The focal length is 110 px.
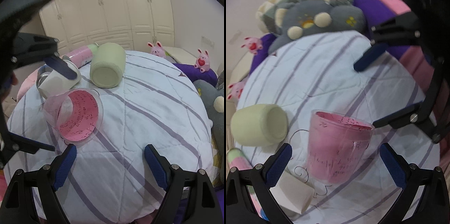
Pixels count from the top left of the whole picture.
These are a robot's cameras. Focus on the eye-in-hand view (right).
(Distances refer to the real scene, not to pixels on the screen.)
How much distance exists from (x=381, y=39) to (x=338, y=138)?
12.6 centimetres

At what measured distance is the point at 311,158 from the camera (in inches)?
3.78

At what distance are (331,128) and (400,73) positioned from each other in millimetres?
125

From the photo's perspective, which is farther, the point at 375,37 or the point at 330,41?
the point at 330,41

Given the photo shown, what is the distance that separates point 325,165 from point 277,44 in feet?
2.304

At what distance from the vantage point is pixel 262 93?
194mm

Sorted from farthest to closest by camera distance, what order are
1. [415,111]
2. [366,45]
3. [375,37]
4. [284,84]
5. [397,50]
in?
[397,50] → [284,84] → [366,45] → [375,37] → [415,111]

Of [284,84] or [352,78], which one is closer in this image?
[352,78]

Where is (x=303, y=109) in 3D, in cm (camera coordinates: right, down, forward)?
(-5.4, -0.5, 15.9)

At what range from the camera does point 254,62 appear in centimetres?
46.3

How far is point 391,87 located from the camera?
0.414ft

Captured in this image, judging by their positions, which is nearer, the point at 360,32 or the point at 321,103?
the point at 321,103

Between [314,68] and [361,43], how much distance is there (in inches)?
3.51

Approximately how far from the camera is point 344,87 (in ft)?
0.472

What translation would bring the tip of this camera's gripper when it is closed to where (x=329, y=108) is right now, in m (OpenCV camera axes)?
(-0.007, -0.041, 0.017)

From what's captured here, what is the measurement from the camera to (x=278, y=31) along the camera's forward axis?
1.607 feet

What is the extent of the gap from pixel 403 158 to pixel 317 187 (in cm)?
13.9

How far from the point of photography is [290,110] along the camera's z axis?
0.545ft

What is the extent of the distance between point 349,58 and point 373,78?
4.8 centimetres

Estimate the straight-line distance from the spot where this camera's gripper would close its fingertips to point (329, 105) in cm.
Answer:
5.0

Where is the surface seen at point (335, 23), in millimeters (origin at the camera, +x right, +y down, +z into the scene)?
(-8, -467, 421)

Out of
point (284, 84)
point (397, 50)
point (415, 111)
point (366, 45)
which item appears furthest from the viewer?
point (397, 50)

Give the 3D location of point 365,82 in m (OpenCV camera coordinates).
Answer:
(0.037, -0.040, 0.137)

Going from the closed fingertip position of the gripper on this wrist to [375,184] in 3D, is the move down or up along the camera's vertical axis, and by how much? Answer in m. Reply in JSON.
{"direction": "down", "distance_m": 0.064}

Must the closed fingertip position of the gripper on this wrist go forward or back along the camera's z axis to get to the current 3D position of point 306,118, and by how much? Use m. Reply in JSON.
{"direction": "forward", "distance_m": 0.026}

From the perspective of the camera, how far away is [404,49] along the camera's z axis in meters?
0.253

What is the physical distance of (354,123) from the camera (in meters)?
0.131
